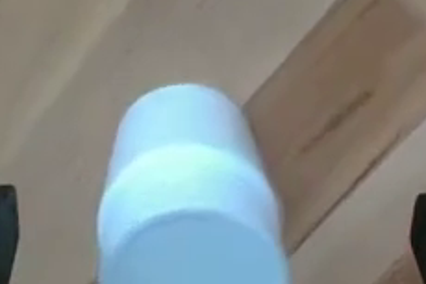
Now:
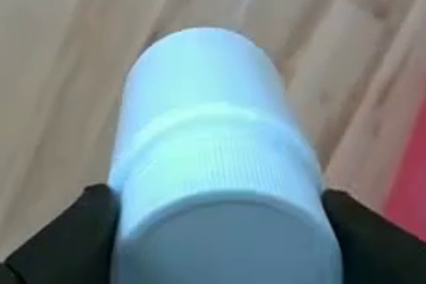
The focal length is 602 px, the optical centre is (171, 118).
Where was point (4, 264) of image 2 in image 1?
on the gripper
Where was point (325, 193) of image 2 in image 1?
on the gripper
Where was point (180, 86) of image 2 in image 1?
moved
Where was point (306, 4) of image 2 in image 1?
out of view
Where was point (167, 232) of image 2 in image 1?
moved
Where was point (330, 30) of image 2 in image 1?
out of view
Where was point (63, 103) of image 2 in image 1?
out of view
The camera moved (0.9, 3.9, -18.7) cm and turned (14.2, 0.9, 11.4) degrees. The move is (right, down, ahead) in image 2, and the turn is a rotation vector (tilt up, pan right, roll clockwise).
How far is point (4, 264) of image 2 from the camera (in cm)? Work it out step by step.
Match in image 1: it moves with the camera, so can't triangulate
Depth by eye ≈ 7.5 cm
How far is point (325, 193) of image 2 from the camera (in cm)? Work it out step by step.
Match in image 1: it moves with the camera, so can't triangulate
Depth by eye ≈ 10.4 cm
